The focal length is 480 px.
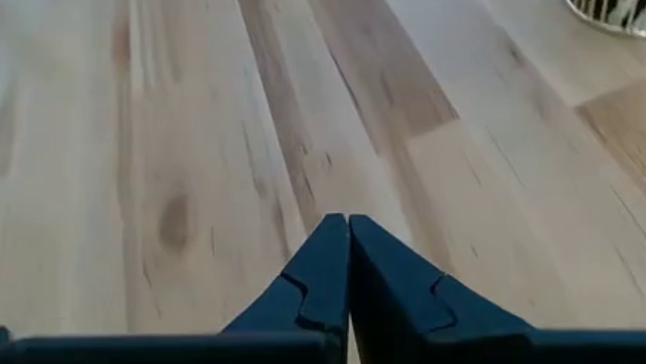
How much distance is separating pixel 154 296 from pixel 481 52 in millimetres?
204

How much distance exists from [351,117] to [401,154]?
3.7cm

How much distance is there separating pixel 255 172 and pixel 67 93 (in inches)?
7.18

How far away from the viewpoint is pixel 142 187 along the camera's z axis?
0.268 meters

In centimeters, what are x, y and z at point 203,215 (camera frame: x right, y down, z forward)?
(-6.2, 1.7, 24.6)

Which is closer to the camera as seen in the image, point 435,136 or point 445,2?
point 435,136

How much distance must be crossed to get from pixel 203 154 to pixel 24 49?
0.789 ft

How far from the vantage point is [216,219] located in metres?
0.242

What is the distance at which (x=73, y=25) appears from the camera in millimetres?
384

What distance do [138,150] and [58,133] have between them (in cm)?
7.5

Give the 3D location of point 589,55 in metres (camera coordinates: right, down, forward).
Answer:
(0.126, -0.060, 0.227)

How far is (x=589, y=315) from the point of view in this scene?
17.5 cm

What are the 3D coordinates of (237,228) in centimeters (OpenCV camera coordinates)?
(-4.2, 2.2, 23.6)

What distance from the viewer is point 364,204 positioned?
22.2 centimetres

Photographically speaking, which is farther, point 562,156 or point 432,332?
point 562,156

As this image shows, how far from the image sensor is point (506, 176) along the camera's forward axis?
8.23 inches

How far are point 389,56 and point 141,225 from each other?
6.42 inches

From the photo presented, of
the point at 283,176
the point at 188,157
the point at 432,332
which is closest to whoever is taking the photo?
the point at 432,332

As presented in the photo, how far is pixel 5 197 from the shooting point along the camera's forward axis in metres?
0.299

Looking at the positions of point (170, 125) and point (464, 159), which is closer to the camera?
point (464, 159)

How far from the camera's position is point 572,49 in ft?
0.758

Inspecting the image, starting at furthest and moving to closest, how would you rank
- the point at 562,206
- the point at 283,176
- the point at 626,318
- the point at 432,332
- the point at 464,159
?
the point at 283,176
the point at 464,159
the point at 562,206
the point at 626,318
the point at 432,332

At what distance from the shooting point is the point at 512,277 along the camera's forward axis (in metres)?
0.188
